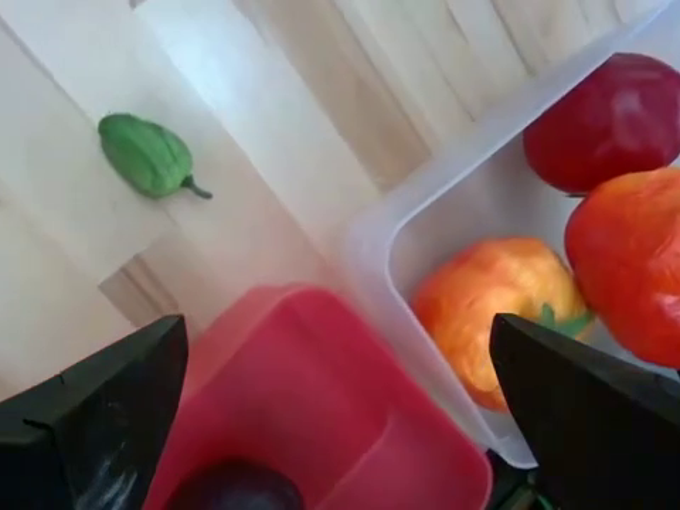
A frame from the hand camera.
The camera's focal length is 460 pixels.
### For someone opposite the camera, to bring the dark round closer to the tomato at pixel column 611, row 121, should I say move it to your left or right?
left

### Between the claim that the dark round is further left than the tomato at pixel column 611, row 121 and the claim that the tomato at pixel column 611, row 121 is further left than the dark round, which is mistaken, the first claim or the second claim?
the second claim

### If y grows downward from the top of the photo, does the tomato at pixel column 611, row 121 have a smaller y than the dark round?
yes

